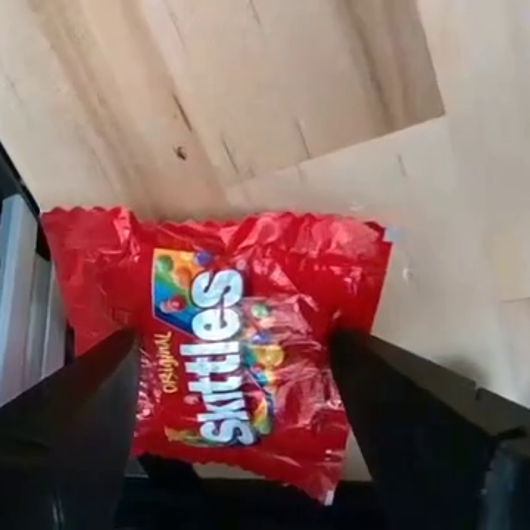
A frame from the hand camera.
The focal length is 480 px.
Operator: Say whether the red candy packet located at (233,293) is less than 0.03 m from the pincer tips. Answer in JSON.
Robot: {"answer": true}
